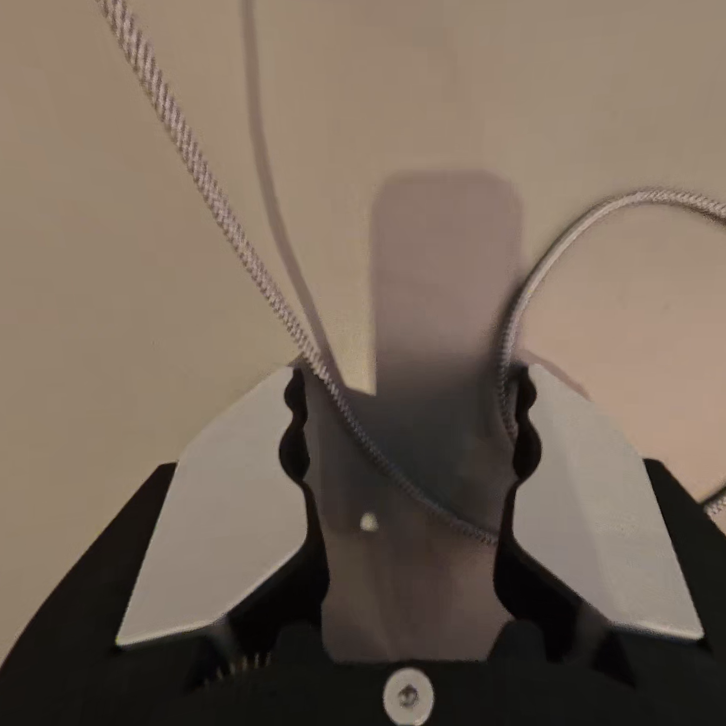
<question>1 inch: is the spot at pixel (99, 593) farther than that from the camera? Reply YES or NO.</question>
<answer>YES</answer>
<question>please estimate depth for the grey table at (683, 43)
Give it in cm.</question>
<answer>About 13.1 centimeters</answer>
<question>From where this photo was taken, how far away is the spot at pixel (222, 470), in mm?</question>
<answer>About 91 millimeters</answer>
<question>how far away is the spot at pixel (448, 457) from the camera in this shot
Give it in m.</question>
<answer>About 0.145 meters</answer>
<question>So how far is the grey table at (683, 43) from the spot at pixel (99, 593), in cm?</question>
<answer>About 20.2 centimeters</answer>
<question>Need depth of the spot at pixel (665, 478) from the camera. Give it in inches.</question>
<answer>About 3.1 inches</answer>
